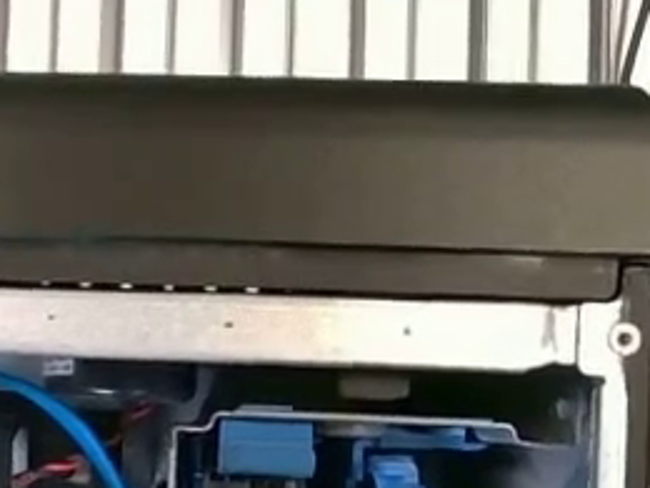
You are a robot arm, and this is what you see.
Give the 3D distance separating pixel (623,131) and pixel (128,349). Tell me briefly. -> It's about 85 mm.
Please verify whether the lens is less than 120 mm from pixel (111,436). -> No.
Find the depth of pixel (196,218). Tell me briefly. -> Maybe 157 mm.
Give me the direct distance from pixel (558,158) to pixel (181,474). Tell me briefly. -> Roughly 83 mm.
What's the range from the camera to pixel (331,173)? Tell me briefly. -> About 160 mm from the camera.
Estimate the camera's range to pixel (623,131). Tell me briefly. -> 168 mm or so.
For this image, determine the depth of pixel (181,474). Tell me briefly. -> Roughly 177 mm.
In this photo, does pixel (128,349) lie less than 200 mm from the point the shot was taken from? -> Yes.
